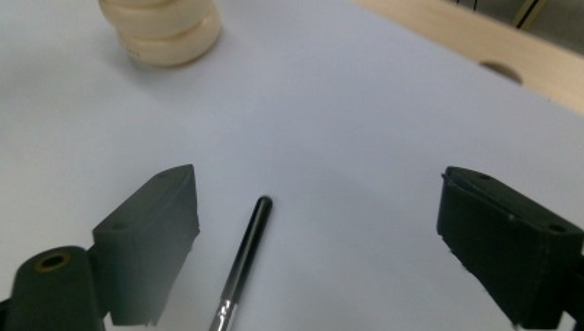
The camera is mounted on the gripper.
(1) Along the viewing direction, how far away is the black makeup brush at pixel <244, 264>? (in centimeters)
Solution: 20.3
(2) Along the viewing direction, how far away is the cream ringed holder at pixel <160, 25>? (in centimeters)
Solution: 26.4
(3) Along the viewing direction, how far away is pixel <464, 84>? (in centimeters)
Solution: 28.3
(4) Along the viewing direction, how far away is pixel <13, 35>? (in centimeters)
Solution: 34.6
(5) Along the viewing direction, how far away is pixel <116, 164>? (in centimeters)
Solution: 25.4
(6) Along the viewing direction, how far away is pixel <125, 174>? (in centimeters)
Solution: 24.9
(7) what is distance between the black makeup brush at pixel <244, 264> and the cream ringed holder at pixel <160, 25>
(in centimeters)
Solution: 21.0
